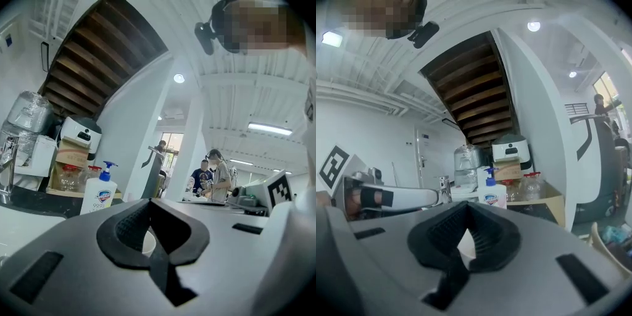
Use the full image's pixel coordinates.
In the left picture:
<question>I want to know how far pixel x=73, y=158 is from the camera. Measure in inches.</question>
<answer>around 27.0 inches</answer>
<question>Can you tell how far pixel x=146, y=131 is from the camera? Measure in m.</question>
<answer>around 0.818 metres</answer>
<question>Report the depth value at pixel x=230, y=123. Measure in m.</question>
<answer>around 2.275 metres</answer>
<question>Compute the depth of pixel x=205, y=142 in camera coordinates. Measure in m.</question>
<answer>around 3.711 metres</answer>
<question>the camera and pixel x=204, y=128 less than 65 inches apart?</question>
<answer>no</answer>
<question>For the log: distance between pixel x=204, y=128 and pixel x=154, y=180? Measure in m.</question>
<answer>around 2.629 metres</answer>
